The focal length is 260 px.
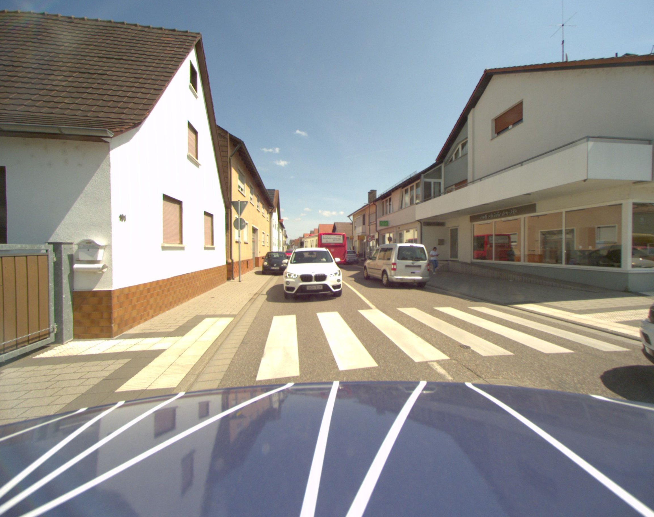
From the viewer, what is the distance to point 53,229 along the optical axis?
173 inches

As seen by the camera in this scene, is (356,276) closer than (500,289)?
No

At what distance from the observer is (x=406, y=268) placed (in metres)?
9.32

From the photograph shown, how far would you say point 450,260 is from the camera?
18.2 m

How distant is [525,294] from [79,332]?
12.0 metres

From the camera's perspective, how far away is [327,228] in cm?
7621

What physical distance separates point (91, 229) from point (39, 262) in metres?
0.78

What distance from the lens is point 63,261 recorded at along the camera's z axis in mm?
4358

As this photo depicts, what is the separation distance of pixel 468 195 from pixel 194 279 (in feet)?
40.4

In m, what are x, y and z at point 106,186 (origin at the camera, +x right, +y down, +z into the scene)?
(-3.71, -1.22, 4.49)

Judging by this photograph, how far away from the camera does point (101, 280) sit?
4.51 metres

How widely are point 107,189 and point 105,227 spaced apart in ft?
2.11

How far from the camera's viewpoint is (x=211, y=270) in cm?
986

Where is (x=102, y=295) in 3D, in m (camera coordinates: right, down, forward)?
(-3.78, 0.62, 4.52)

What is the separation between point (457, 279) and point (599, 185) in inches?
255

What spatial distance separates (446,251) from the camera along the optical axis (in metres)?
18.2

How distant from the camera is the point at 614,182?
7071mm

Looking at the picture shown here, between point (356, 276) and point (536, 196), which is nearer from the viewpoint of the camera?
point (536, 196)

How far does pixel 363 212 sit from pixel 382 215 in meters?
7.15

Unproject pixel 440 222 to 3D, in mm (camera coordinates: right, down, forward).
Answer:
(8169, -2585, 18069)

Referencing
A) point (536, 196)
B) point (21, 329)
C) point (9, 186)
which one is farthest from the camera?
point (536, 196)

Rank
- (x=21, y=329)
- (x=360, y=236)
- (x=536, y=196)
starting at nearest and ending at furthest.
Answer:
1. (x=21, y=329)
2. (x=536, y=196)
3. (x=360, y=236)

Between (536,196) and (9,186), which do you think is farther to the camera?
(536,196)
